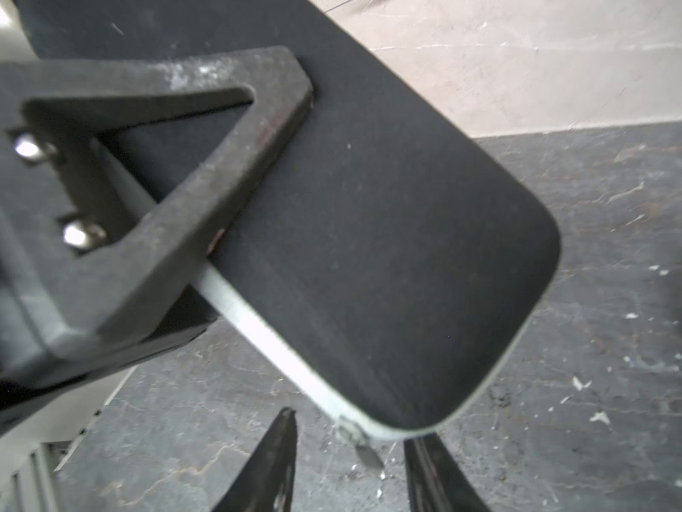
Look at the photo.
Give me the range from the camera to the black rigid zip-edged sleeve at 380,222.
Approximately 8.1 centimeters.
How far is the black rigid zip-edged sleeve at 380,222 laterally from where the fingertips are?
Right 0.7 centimeters.
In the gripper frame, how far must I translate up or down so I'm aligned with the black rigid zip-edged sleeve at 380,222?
Up 6.0 centimeters.
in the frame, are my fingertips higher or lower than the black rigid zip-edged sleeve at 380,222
Lower.
